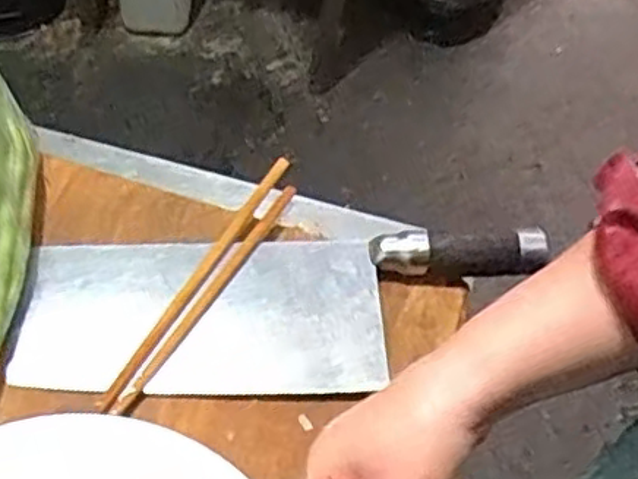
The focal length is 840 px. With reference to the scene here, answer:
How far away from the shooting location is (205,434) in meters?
0.466

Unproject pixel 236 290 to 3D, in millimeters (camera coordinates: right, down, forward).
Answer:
(-51, 32, 511)

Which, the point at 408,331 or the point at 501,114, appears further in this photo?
the point at 501,114

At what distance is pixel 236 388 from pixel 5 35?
1.626 metres

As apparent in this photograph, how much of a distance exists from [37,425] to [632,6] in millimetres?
2016

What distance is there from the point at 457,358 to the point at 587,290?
6.2cm

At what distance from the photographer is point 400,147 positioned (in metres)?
1.746

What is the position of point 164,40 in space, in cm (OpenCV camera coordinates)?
(-34.2, -43.6, 185.5)

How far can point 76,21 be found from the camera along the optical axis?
1.884 meters

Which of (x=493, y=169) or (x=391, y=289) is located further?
(x=493, y=169)

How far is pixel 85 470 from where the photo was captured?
0.413 m

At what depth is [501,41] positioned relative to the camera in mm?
1973

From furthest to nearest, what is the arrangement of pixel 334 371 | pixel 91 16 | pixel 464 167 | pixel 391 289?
pixel 91 16, pixel 464 167, pixel 391 289, pixel 334 371

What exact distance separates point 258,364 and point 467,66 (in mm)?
1518

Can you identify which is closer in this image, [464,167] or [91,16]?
[464,167]

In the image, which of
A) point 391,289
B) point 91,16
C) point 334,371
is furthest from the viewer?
point 91,16

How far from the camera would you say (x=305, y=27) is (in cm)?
184.4

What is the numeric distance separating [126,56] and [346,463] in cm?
156.1

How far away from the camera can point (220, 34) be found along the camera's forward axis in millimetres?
1854

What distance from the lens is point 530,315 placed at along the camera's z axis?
0.375m

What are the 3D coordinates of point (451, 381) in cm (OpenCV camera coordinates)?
(5.7, 6.2, 36.8)

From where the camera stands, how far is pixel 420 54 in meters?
1.868

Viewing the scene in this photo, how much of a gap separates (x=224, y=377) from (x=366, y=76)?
4.673ft
